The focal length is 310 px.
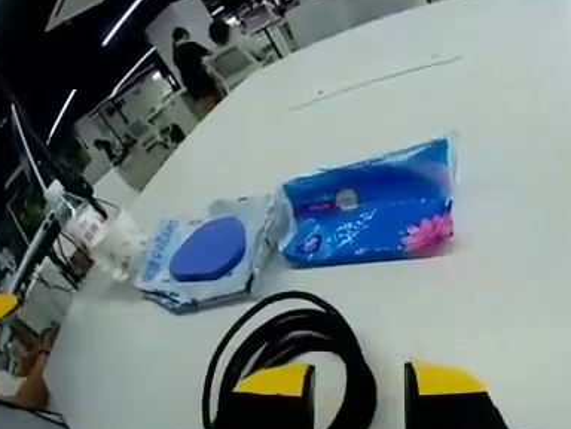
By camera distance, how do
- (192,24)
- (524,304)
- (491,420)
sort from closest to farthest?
(491,420) < (524,304) < (192,24)

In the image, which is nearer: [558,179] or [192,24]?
[558,179]

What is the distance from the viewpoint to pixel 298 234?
0.25 m

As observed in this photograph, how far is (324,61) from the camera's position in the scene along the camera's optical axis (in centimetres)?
66.9

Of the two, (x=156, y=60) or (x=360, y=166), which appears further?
(x=156, y=60)

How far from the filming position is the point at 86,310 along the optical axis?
45.5 centimetres

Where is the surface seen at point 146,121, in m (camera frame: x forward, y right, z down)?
(4.317, -2.166, -1.387)

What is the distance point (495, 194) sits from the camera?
6.82 inches

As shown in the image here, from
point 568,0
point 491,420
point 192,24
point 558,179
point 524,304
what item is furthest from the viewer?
point 192,24

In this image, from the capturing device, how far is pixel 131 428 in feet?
0.69

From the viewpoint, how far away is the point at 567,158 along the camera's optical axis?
152 millimetres

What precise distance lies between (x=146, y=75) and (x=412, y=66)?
17.717 ft

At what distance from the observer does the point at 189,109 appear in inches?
153.56

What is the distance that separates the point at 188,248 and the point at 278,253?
0.13 m

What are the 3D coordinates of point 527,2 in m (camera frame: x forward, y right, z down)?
(0.423, 0.502, -0.496)

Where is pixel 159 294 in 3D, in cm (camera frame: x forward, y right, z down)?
(31.1, -13.7, 8.2)

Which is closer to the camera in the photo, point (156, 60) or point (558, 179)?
point (558, 179)

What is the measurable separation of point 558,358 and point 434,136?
0.702 ft

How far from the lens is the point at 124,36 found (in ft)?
13.81

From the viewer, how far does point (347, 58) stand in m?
0.59

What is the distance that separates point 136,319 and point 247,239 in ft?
0.60

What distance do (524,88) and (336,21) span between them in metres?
0.96

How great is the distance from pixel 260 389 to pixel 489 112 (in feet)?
0.94
